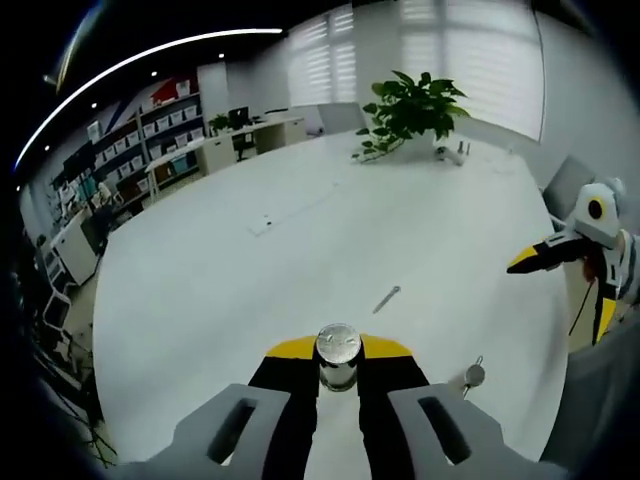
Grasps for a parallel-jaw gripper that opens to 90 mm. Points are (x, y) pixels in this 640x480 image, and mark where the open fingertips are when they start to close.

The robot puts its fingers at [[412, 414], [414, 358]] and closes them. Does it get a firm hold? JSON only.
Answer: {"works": false, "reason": "misses"}

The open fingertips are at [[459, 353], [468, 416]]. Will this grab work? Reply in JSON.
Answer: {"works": true}

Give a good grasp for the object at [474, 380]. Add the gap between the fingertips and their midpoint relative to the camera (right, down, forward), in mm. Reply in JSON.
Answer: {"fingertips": [[451, 367], [468, 403]], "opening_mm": 41, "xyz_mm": [111, 124, 131]}

